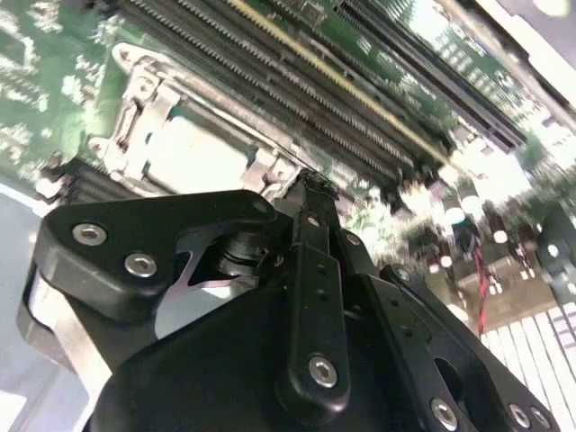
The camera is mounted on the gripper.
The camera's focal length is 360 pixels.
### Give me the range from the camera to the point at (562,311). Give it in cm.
around 15.4 cm

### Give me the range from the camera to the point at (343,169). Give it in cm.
around 16.9 cm

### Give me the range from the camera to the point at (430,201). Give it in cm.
around 15.2 cm

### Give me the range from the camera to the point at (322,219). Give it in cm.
around 13.4 cm

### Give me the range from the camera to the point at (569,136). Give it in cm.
around 14.1 cm

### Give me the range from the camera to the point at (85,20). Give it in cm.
around 13.8 cm

